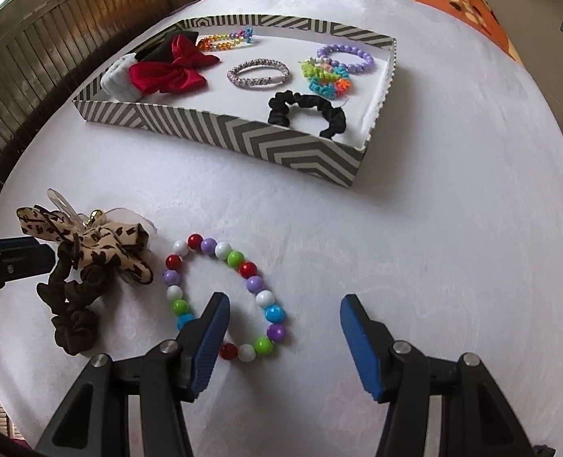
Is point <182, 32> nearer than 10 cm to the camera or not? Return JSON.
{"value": false}
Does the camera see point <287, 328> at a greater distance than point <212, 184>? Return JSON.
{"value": false}
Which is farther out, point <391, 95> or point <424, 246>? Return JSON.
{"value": "point <391, 95>"}
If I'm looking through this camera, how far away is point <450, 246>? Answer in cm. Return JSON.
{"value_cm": 13.7}
